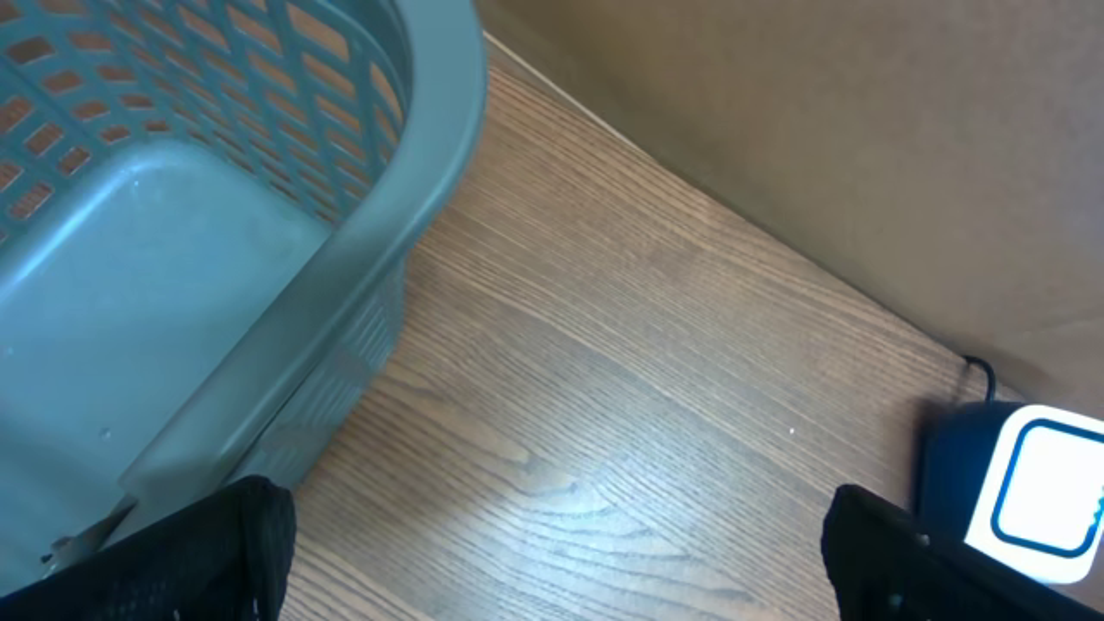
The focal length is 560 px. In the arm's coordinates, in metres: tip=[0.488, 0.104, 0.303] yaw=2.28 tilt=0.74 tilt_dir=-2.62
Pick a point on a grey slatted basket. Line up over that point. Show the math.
Grey slatted basket: pixel (323, 92)
Spot straight below the gripper: (478, 477)
Offset right in the image: about -0.080 m
Offset up in the image: about 0.160 m
Image right, in the arm's axes = (cos(yaw), sin(yaw)) = (cos(2.28), sin(2.28)) = (-0.651, 0.759)
Image up, in the arm's axes = (-sin(yaw), cos(yaw)) = (-0.759, -0.651)
Move = offset right * image right + offset up * image up = -0.080 * (-0.651, 0.759) + 0.160 * (-0.759, -0.651) = (-0.069, -0.165) m
Target = tip + move = (0.488, 0.104) + (-0.069, -0.165) = (0.419, -0.061) m
Length of the move = sqrt((-0.069)^2 + (-0.165)^2) = 0.179 m
Lined up already (within 0.02 m)? 0.179 >= 0.02, so no
